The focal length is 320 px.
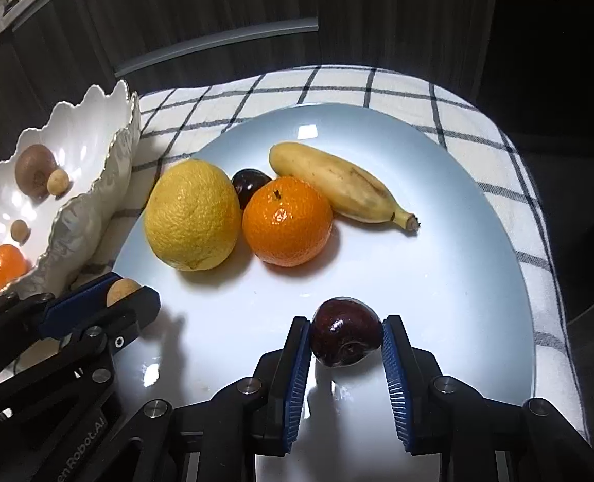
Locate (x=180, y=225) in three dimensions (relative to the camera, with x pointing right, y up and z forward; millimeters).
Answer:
(-58, 8, 149)

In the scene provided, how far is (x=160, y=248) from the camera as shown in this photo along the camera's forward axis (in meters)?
0.15

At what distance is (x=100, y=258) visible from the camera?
0.705 feet

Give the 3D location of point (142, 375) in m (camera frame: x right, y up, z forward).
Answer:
(-0.089, -0.073, 0.151)

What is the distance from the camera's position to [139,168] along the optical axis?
271mm

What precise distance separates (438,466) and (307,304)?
4.08 inches

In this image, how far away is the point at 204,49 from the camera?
2.223ft

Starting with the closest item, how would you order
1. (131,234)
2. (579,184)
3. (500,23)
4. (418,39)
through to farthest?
(131,234), (579,184), (500,23), (418,39)

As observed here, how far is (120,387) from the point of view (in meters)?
0.14

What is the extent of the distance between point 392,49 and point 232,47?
395mm

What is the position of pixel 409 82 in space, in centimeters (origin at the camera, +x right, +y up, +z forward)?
(10.8, 16.2, 27.8)

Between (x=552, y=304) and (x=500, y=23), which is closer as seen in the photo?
(x=552, y=304)

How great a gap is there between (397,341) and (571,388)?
0.12 meters

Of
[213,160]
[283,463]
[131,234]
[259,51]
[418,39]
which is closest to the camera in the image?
[283,463]

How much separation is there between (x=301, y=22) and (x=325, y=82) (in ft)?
1.54

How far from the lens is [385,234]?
0.577 feet

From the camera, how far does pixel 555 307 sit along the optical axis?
0.444 ft

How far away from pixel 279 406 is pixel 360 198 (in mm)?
122

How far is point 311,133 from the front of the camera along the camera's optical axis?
0.23 m

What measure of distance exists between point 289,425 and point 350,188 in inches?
5.06

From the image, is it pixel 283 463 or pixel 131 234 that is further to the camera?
pixel 131 234

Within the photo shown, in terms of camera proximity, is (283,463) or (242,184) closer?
(283,463)

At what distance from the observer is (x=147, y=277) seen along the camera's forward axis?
0.18 m
